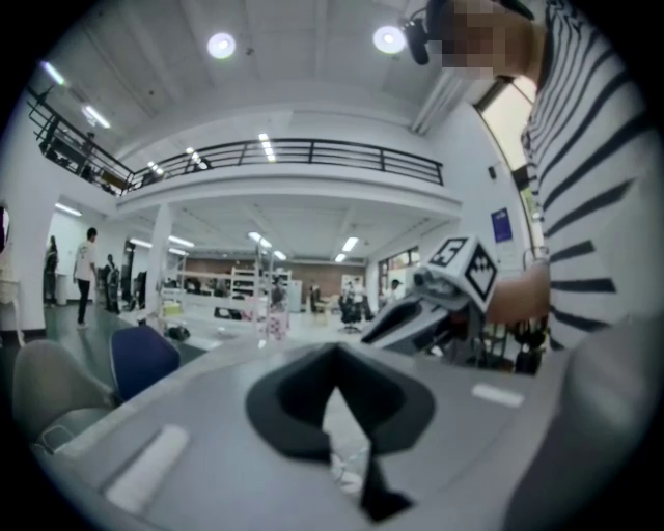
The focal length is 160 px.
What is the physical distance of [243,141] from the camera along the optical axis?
7.406 feet

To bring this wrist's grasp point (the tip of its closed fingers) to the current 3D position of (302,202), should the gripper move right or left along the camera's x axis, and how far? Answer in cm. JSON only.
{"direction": "left", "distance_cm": 47.2}

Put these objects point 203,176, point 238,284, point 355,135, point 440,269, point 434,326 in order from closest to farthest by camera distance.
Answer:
1. point 434,326
2. point 440,269
3. point 203,176
4. point 355,135
5. point 238,284

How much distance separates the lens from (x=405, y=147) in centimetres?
274.2

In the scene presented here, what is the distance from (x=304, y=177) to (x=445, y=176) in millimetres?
2830

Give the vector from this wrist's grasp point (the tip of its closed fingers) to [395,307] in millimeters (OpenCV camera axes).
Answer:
(82, 7, 101)

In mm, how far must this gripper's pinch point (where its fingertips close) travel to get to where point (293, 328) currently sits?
5006

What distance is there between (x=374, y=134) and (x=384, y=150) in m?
0.718

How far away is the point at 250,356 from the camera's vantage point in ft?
2.141

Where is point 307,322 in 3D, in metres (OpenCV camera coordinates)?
(-0.930, 2.077, 5.499)

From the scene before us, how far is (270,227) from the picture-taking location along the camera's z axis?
12.365 ft

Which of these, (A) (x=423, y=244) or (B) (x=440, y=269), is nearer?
(B) (x=440, y=269)

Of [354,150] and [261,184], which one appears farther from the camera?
[354,150]

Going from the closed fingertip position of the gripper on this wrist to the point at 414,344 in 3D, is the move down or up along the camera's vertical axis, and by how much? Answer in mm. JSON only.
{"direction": "down", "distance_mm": 33}

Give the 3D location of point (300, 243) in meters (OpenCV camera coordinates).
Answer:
(-1.144, -0.783, 5.374)

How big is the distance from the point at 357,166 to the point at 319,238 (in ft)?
8.912

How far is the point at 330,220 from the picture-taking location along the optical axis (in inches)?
142.27

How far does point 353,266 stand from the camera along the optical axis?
7005 mm

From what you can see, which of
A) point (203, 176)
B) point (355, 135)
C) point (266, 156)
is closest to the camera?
point (203, 176)

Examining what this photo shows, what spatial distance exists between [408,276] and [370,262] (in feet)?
11.261

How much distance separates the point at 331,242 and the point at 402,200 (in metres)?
3.260

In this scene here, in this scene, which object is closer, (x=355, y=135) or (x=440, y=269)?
(x=440, y=269)

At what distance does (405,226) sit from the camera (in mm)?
3728

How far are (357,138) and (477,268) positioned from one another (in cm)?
363.8

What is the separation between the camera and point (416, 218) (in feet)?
10.436

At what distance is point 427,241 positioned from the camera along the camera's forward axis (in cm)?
327.0

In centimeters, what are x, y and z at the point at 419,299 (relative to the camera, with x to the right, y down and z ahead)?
(12.2, 4.8, 20.1)
